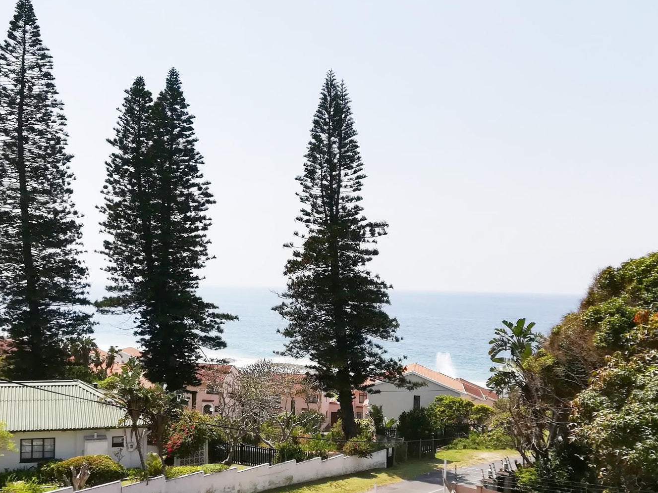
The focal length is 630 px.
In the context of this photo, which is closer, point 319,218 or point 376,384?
point 319,218

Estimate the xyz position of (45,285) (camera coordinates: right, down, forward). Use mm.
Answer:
(-13523, 1858, 29912)

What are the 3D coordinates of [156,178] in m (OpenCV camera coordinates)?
(-8.56, -3.39, 31.17)

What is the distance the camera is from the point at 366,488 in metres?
22.4

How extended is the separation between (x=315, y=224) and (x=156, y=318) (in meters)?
8.76

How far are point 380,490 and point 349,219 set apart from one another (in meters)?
13.1

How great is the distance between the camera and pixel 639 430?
12.8 meters

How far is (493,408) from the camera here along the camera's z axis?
3024 centimetres

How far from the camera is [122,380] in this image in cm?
1854

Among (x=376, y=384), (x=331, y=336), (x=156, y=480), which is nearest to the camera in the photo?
(x=156, y=480)

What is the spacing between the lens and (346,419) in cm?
2861

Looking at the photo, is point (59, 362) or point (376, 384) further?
point (376, 384)

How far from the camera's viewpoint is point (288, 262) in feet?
99.6

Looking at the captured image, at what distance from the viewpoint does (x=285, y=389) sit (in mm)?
31131

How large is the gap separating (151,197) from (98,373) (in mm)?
12590

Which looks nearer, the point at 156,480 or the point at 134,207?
the point at 156,480

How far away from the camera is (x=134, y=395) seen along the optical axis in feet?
61.1

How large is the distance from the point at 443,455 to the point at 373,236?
35.3ft

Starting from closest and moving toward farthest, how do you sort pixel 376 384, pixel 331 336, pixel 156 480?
pixel 156 480 → pixel 331 336 → pixel 376 384

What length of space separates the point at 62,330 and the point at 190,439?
12.0m

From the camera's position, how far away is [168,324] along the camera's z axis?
96.6 feet

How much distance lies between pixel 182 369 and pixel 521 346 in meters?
16.7

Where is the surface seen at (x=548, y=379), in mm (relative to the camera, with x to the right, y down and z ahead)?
(6698, 4064, 19177)
